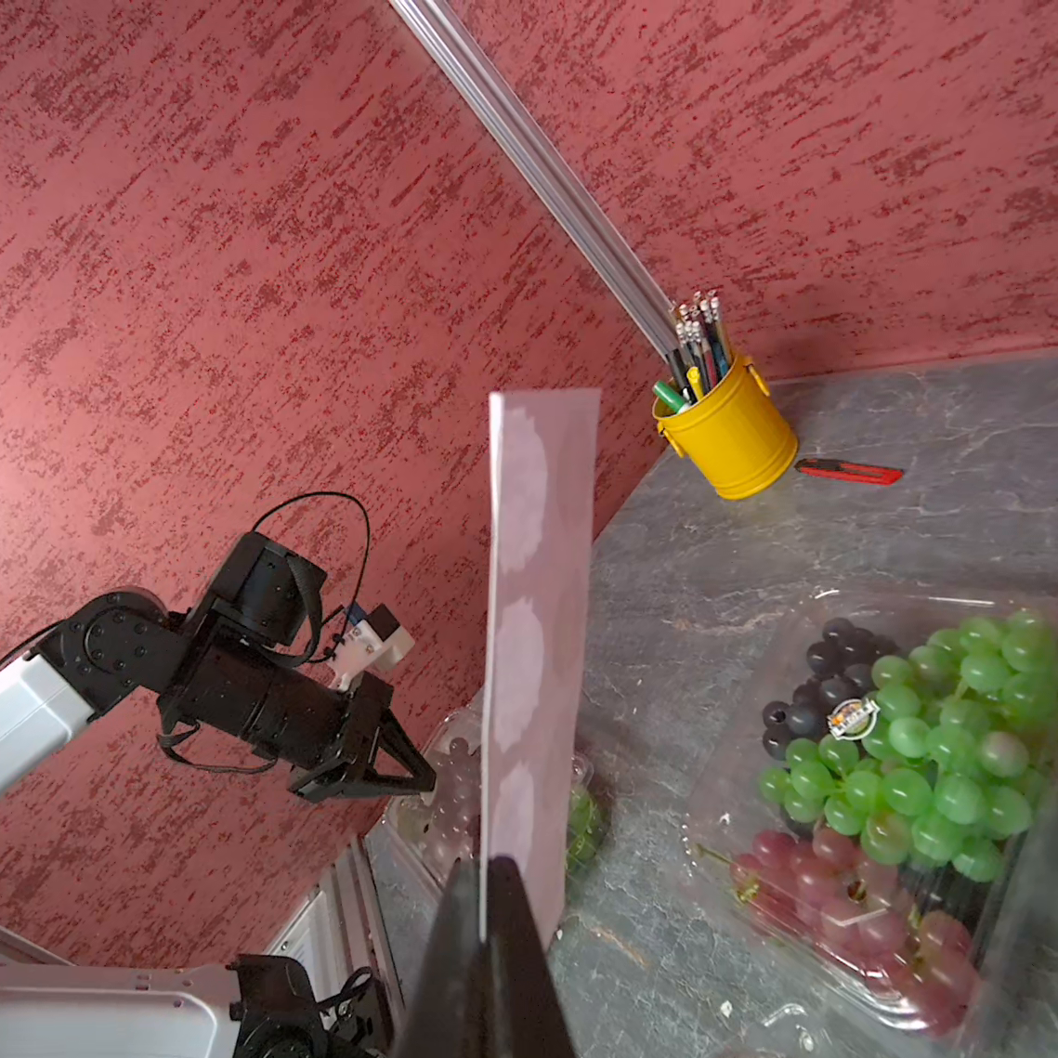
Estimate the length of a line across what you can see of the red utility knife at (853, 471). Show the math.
True size ≈ 9.3 cm
Edge pixels: (796, 463), (899, 478)
Size in pixels = √((899 - 796)² + (478 - 463)²) = 104 px
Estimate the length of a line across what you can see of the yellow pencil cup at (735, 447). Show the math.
True size ≈ 11.3 cm
Edge pixels: (705, 395), (760, 491)
Size in pixels = √((760 - 705)² + (491 - 395)²) = 111 px
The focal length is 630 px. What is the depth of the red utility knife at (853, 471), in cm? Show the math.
Distance = focal length × true size / size in pixels = 630 × 9.3 / 104 = 56.3 cm
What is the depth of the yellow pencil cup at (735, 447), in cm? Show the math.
Distance = focal length × true size / size in pixels = 630 × 11.3 / 111 = 64.1 cm
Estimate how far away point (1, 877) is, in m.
0.682
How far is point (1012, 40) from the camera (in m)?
0.374
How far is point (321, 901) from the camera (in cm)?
75.2
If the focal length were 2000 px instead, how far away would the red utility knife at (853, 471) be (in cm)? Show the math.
Distance = focal length × true size / size in pixels = 2000 × 9.3 / 104 = 178.8 cm
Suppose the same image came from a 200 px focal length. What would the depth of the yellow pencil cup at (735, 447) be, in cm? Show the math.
Distance = focal length × true size / size in pixels = 200 × 11.3 / 111 = 20.4 cm
